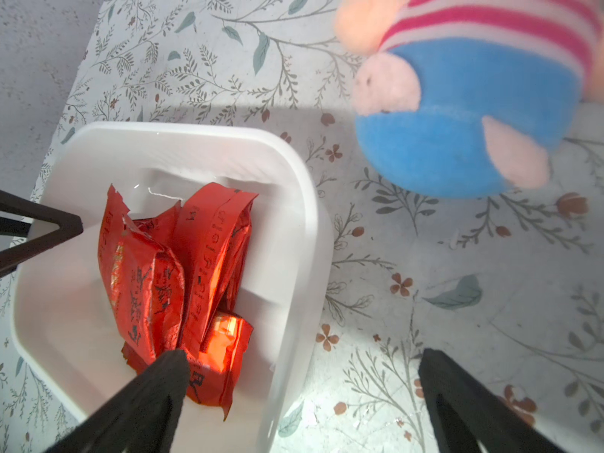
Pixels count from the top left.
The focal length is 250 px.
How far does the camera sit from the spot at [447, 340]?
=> That's 13.3cm.
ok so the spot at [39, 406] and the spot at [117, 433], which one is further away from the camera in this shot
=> I'd go with the spot at [39, 406].
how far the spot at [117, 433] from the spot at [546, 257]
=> Estimated: 18.0cm.
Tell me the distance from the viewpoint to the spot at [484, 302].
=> That's 13.0cm.
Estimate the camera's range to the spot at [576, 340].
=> 11.3cm or so.
